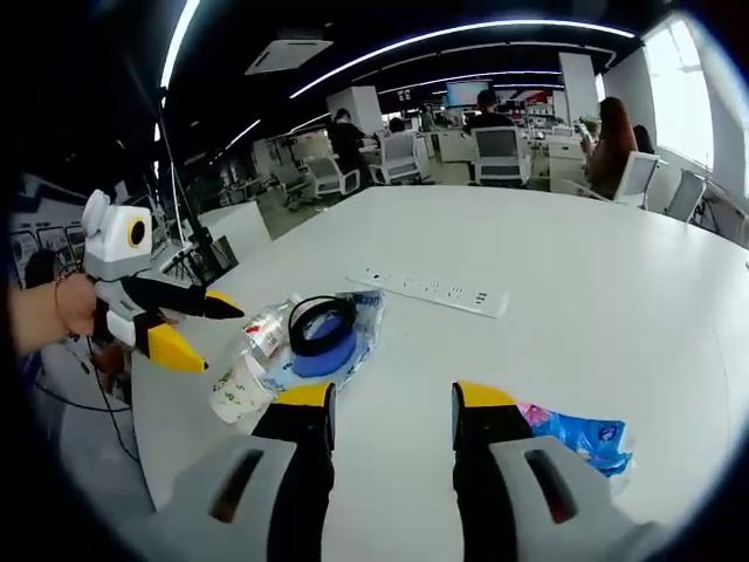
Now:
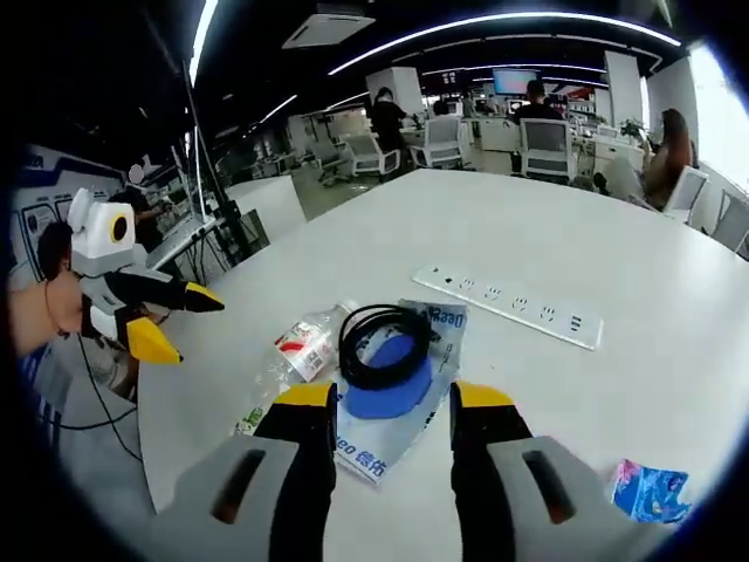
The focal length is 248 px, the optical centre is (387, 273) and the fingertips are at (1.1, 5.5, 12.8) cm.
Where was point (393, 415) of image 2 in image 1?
[326, 372]
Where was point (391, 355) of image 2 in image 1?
[326, 331]
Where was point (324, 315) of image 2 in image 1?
[278, 306]
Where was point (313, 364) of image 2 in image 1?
[270, 342]
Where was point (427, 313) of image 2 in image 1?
[353, 298]
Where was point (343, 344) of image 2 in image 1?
[292, 327]
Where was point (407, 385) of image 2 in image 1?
[336, 351]
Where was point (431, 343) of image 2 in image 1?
[355, 320]
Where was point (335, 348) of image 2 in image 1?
[286, 329]
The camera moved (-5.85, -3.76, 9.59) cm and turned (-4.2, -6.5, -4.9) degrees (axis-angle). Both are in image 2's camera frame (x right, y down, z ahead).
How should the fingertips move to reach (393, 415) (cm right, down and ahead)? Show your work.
In image 1: (326, 372)
Lens distortion: too large to triangulate
Depth ≈ 20.8 cm
Right of the camera ≈ 0.6 cm
Down from the camera ≈ 13.5 cm
Offset = (right, down, depth) - fingertips = (0.6, 13.5, 20.8) - (1.1, 5.5, 12.8) = (-0.5, 8.0, 8.0) cm
If I closed now, would that point be between the fingertips? no
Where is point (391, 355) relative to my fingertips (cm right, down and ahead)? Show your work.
In image 1: (326, 331)
Lens distortion: small
With the camera's turn undone = (326, 331) rotated by (4.2, 6.5, 4.9) degrees = (352, 307)
Shift in y = 307 - 355 = -48 px
Pixels from centre = 307 - 273 = 34 px
Depth = (focal length · move down - pixels from centre · move ahead) / shift = (248 · (-3.76) - 34 · 9.59) / (-48) = (-932.48 - 326.06) / (-48) = -1258.54 / (-48) = 26.2 cm
Right of the camera ≈ 0.4 cm
Down from the camera ≈ 9.0 cm
Offset = (right, down, depth) - fingertips = (0.4, 9.0, 26.2) - (1.1, 5.5, 12.8) = (-0.7, 3.5, 13.4) cm
If I closed now, would that point be between the fingertips? no
